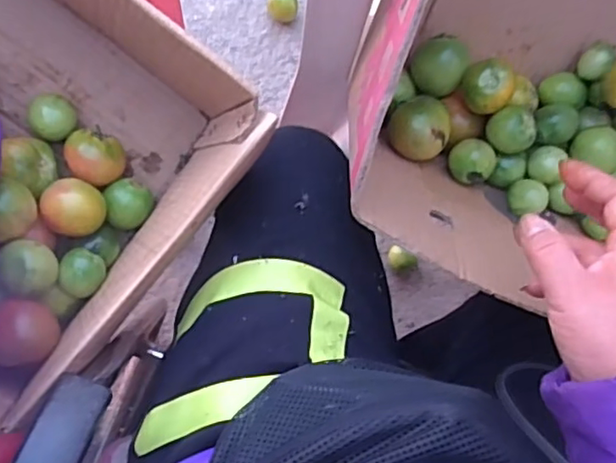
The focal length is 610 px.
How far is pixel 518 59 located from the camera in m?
0.56

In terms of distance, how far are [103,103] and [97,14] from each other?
71mm

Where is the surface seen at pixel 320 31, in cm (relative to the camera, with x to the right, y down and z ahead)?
(1.0, -16.2, 51.8)

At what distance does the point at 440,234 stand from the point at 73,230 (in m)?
0.28

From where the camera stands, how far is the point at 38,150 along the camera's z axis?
494mm

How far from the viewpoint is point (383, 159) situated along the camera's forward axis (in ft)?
1.67

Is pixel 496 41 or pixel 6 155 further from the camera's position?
pixel 496 41

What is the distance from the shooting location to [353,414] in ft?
1.19

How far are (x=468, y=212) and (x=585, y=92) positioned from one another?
15.7 centimetres

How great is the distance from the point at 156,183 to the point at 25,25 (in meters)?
0.16

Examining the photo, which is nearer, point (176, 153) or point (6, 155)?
point (6, 155)

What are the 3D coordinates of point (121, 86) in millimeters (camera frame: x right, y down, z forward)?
(-163, -126, 544)

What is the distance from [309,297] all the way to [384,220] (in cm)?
9.1

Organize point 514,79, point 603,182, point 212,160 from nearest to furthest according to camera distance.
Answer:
point 603,182
point 212,160
point 514,79

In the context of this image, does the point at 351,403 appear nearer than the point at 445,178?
Yes

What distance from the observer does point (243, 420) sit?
15.57 inches

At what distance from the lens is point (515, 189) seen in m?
0.54

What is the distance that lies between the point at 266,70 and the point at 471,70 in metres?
0.57

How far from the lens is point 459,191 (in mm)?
531

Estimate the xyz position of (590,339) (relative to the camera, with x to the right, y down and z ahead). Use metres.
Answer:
(0.144, 0.055, 0.315)

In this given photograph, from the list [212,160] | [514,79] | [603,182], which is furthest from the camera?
[514,79]

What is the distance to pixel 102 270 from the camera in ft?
1.58

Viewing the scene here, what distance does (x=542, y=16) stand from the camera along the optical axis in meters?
0.55
